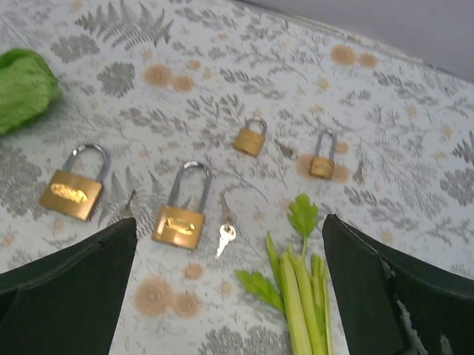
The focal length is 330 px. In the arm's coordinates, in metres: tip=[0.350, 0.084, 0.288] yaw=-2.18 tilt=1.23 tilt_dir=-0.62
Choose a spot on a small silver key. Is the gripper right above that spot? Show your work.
Small silver key: pixel (228, 233)
Spot straight below the gripper: (223, 275)
Offset right in the image: about 0.005 m
Offset up in the image: about 0.054 m
Image right, in the arm's axes = (cos(yaw), sin(yaw)) = (cos(-2.18), sin(-2.18)) = (-0.572, -0.820)
Image up, in the arm's axes = (-sin(yaw), cos(yaw)) = (0.820, -0.572)
Move = offset right * image right + offset up * image up = 0.005 * (-0.572, -0.820) + 0.054 * (0.820, -0.572) = (0.041, -0.035) m
Goal = tip + move = (0.350, 0.084) + (0.041, -0.035) = (0.391, 0.049) m
Distance to move = sqrt(0.041^2 + (-0.035)^2) = 0.054 m
Lined up (within 0.02 m)? 0.054 >= 0.02, so no
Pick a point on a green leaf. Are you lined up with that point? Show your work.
Green leaf: pixel (254, 282)
Spot straight below the gripper: (223, 275)
Offset right in the image: about 0.037 m
Offset up in the image: about -0.007 m
Image right, in the arm's axes = (cos(yaw), sin(yaw)) = (cos(-2.18), sin(-2.18)) = (-0.572, -0.820)
Image up, in the arm's axes = (-sin(yaw), cos(yaw)) = (0.820, -0.572)
Move = offset right * image right + offset up * image up = 0.037 * (-0.572, -0.820) + (-0.007) * (0.820, -0.572) = (-0.027, -0.026) m
Goal = tip + move = (0.350, 0.084) + (-0.027, -0.026) = (0.323, 0.058) m
Distance to move = sqrt((-0.027)^2 + (-0.026)^2) = 0.037 m
Lined up (within 0.02 m)? 0.037 >= 0.02, so no
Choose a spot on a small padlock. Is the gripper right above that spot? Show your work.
Small padlock: pixel (248, 142)
Spot straight below the gripper: (223, 275)
Offset right in the image: about 0.031 m
Offset up in the image: about 0.175 m
Image right, in the arm's axes = (cos(yaw), sin(yaw)) = (cos(-2.18), sin(-2.18)) = (-0.572, -0.820)
Image up, in the arm's axes = (-sin(yaw), cos(yaw)) = (0.820, -0.572)
Move = offset right * image right + offset up * image up = 0.031 * (-0.572, -0.820) + 0.175 * (0.820, -0.572) = (0.126, -0.126) m
Goal = tip + move = (0.350, 0.084) + (0.126, -0.126) = (0.476, -0.042) m
Distance to move = sqrt(0.126^2 + (-0.126)^2) = 0.178 m
Lined up (within 0.02 m)? 0.178 >= 0.02, so no
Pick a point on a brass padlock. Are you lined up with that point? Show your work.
Brass padlock: pixel (72, 195)
Spot straight below the gripper: (223, 275)
Offset right in the image: about -0.192 m
Offset up in the image: about 0.095 m
Image right, in the arm's axes = (cos(yaw), sin(yaw)) = (cos(-2.18), sin(-2.18)) = (-0.572, -0.820)
Image up, in the arm's axes = (-sin(yaw), cos(yaw)) = (0.820, -0.572)
Move = offset right * image right + offset up * image up = -0.192 * (-0.572, -0.820) + 0.095 * (0.820, -0.572) = (0.188, 0.103) m
Goal = tip + move = (0.350, 0.084) + (0.188, 0.103) = (0.538, 0.187) m
Distance to move = sqrt(0.188^2 + 0.103^2) = 0.214 m
Lined up (within 0.02 m)? 0.214 >= 0.02, so no
